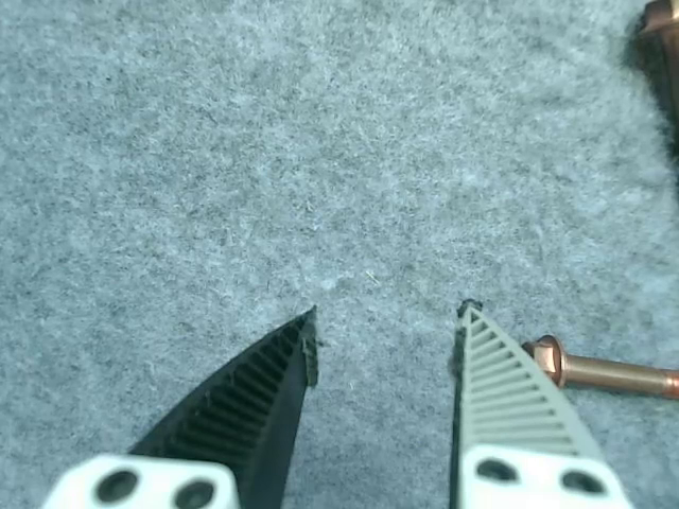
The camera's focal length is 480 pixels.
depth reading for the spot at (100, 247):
16.9 cm
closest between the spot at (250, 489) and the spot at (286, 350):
the spot at (250, 489)
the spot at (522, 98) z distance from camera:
15.3 cm
